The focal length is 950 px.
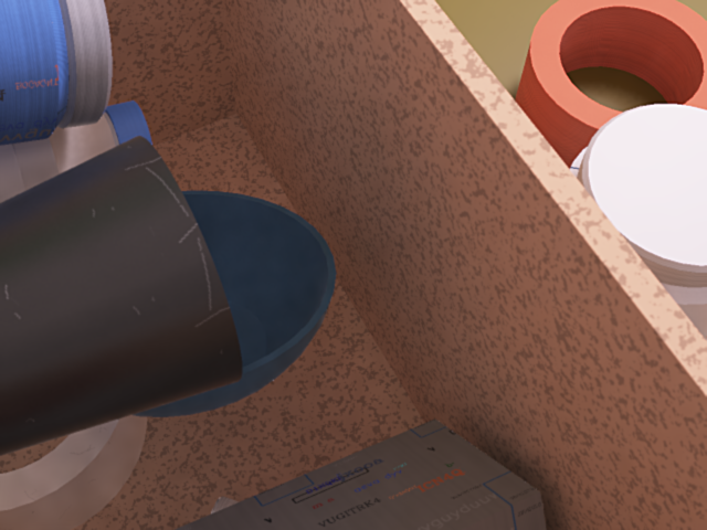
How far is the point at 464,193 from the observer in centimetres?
29.3

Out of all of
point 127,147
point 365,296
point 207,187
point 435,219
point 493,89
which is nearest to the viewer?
point 493,89

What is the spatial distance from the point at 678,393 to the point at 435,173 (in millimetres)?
112

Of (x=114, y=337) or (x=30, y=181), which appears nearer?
(x=114, y=337)

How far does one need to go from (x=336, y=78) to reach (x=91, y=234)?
0.416 feet

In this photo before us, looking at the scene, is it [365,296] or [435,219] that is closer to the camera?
[435,219]

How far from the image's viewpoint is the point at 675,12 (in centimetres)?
51.8

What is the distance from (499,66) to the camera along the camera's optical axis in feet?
1.831

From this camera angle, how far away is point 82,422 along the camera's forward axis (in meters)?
0.283

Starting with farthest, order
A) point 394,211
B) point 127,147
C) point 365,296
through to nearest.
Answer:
1. point 365,296
2. point 394,211
3. point 127,147

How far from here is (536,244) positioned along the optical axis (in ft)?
0.863

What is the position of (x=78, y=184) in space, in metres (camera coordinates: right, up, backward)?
(-0.081, 0.024, -0.280)

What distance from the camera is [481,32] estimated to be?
0.571 meters

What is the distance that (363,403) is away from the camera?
0.445 meters

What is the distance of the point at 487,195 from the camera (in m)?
0.278

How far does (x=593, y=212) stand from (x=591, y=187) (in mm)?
123

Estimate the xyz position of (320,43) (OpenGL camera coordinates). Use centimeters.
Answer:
(-1.2, 8.3, -35.5)

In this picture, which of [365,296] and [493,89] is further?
[365,296]

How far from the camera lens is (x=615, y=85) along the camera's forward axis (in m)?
0.553

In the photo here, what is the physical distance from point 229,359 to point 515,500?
4.19 inches

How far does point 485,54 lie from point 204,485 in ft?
0.983

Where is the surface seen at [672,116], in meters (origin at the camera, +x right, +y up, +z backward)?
(0.127, 0.059, -0.379)

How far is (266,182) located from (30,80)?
209mm
